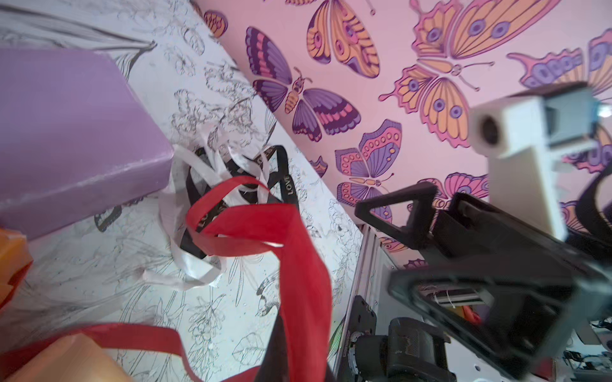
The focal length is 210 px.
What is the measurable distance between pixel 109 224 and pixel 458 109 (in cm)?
57.3

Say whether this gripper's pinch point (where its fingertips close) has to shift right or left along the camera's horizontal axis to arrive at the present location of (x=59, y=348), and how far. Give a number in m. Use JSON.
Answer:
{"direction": "left", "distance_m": 0.178}

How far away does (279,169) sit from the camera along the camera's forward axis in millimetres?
456

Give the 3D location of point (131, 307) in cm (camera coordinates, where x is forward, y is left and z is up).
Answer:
(22.1, 17.0, -11.6)

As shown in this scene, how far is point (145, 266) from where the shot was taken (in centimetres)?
24.3

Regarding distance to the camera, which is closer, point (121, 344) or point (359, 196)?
point (121, 344)

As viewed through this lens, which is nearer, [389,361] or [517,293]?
[517,293]

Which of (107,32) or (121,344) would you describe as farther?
(107,32)

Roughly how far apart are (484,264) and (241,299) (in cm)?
27.9

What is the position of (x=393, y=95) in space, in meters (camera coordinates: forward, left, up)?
(0.442, -0.202, 0.177)

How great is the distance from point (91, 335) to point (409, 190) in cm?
32.1

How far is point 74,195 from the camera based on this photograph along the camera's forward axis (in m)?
0.18

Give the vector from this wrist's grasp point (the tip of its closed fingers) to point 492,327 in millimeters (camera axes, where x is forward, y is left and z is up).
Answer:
(28, -114, -26)

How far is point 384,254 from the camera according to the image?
0.62 m

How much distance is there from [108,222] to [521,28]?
621mm

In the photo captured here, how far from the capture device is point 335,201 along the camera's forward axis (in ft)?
1.86

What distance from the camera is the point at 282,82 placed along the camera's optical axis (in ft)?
1.73

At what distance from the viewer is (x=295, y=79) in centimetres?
50.9

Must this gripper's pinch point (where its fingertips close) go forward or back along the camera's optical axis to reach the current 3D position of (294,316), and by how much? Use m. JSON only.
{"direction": "back", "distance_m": 0.017}

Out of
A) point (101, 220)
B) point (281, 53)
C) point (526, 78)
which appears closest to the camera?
point (101, 220)

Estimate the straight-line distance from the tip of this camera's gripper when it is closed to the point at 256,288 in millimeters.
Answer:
253

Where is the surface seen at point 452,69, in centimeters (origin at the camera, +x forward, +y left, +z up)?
(38.4, -28.2, 19.9)

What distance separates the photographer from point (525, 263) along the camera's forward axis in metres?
0.11

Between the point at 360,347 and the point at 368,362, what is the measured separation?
0.89 inches

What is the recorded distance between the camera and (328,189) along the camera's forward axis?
1.852ft

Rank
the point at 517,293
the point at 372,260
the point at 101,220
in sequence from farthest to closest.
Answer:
the point at 372,260 → the point at 101,220 → the point at 517,293

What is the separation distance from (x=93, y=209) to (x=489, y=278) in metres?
0.32
